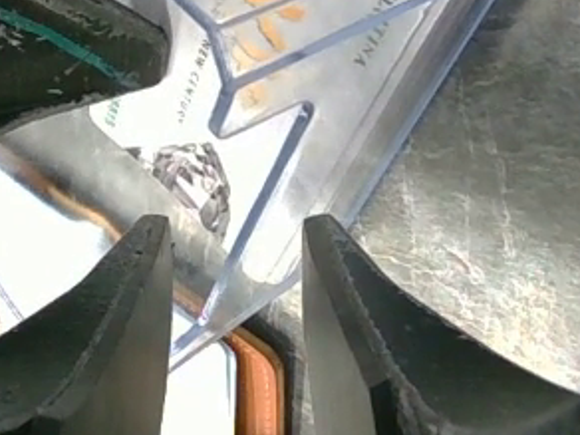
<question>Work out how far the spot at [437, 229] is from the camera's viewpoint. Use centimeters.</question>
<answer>16.5cm.</answer>
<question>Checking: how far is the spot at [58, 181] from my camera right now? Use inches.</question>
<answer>10.7in.</answer>
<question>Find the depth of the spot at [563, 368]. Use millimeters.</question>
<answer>158mm.</answer>
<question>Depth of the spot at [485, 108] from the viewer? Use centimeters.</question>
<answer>14.5cm.</answer>
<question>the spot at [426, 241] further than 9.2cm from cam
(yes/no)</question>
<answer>Yes.</answer>
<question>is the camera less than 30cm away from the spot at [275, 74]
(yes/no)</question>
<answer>Yes.</answer>
